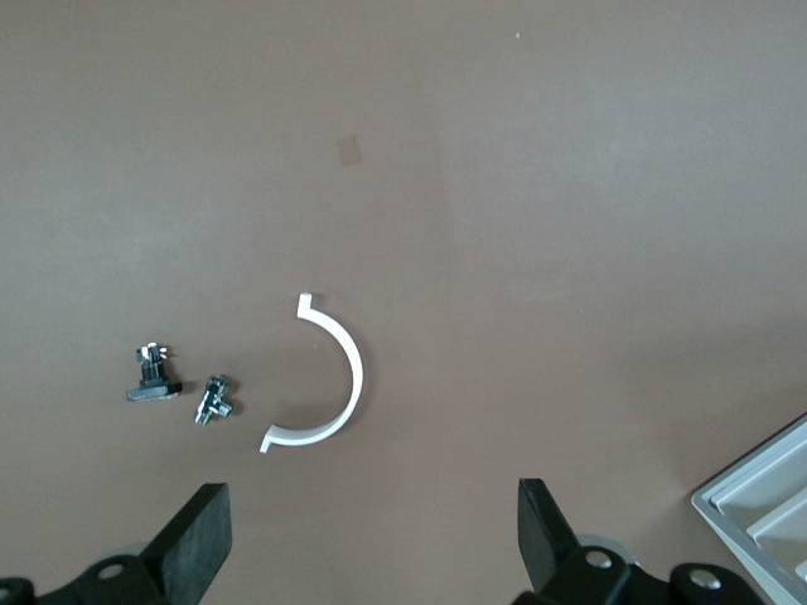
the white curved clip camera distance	22.7 inches.
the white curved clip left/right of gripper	Left.
